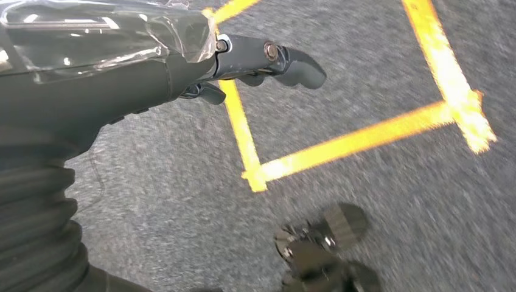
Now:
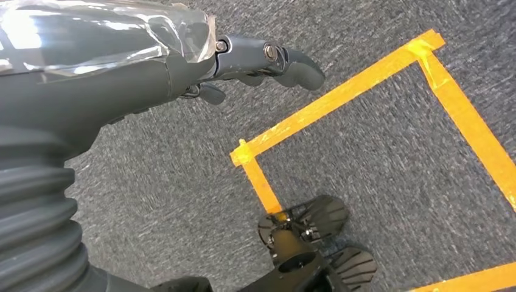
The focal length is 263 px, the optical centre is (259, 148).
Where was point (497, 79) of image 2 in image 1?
out of view
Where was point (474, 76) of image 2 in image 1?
out of view
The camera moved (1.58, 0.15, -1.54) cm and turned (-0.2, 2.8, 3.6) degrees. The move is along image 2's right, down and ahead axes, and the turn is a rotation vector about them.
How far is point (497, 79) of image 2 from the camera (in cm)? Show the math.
In image 1: out of view, so can't triangulate
Depth ≈ 17.2 cm
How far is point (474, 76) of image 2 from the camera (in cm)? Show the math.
In image 1: out of view, so can't triangulate
Depth ≈ 17.6 cm
